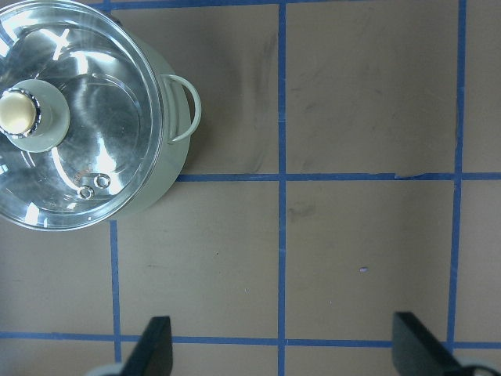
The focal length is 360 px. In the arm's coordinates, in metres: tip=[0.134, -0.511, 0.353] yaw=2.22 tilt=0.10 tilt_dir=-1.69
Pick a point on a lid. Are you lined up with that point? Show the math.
Lid: pixel (82, 111)
Where the gripper would land: (279, 222)
Gap right in the image ≈ -0.220 m
Gap up in the image ≈ 0.140 m
Image right, in the arm's axes = (cos(yaw), sin(yaw)) = (cos(2.22), sin(2.22)) = (-0.605, 0.797)
Image up, in the arm's axes = (-sin(yaw), cos(yaw)) = (-0.797, -0.605)
Move = gap right × image right + gap up × image up = -0.220 × (-0.605, 0.797) + 0.140 × (-0.797, -0.605) = (0.022, -0.260) m
Target = tip + move = (0.134, -0.511) + (0.022, -0.260) = (0.156, -0.771) m
Distance to move = √(0.022² + (-0.260)²) = 0.261 m
Lined up (within 0.02 m)? 0.261 ≥ 0.02, so no
